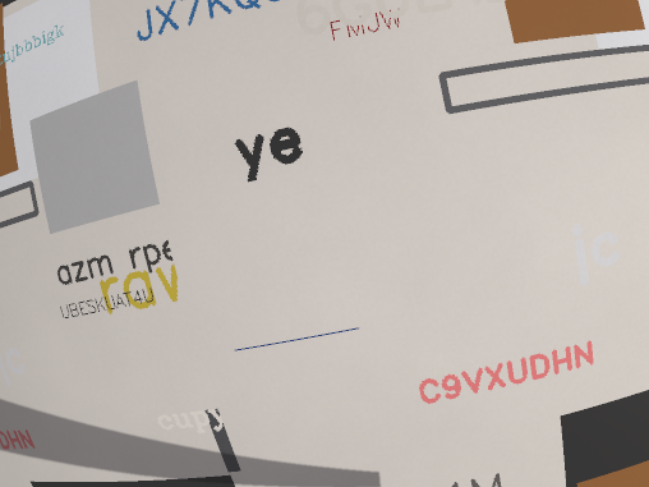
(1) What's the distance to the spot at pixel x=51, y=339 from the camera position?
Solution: About 11.0 cm.
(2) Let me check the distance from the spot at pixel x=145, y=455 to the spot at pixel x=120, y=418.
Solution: About 1.1 cm.
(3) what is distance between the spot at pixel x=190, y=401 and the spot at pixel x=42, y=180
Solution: About 5.9 cm.
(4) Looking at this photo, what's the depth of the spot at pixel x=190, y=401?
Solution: About 10.8 cm.
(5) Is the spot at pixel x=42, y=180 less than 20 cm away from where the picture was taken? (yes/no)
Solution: Yes.
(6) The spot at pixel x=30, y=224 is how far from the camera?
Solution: About 10.7 cm.
